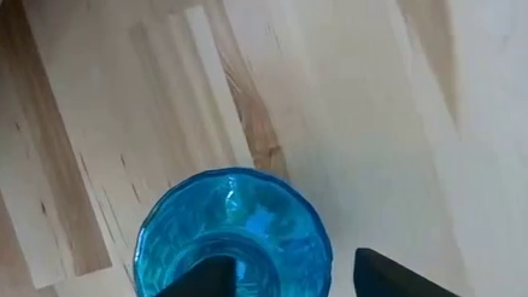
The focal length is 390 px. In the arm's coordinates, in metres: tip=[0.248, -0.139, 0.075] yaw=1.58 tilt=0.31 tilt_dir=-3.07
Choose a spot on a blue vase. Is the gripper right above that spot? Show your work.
Blue vase: at (234, 214)
Where the gripper would land: (299, 258)
Error right in the image ≈ -0.020 m
Error up in the image ≈ 0.013 m
Image right, in the arm's axes = (cos(yaw), sin(yaw)) = (cos(1.58), sin(1.58)) = (-0.009, 1.000)
Image up, in the arm's axes = (-sin(yaw), cos(yaw)) = (-1.000, -0.009)
Move = error right × image right + error up × image up = -0.020 × (-0.009, 1.000) + 0.013 × (-1.000, -0.009) = (-0.013, -0.020) m
Goal = tip + move = (0.248, -0.139) + (-0.013, -0.020) = (0.235, -0.159) m
Distance to move = √((-0.013)² + (-0.020)²) = 0.024 m
Lined up (within 0.02 m)? 0.024 ≥ 0.02, so no
